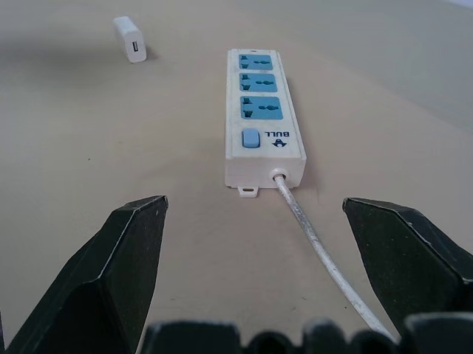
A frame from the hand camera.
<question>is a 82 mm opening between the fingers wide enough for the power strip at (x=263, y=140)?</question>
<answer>yes</answer>
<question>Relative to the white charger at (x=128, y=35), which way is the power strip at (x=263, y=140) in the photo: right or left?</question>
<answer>right</answer>
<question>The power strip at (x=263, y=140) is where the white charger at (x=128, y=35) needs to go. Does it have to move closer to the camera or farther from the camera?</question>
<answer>closer</answer>
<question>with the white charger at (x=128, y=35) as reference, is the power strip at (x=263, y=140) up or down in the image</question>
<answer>down</answer>
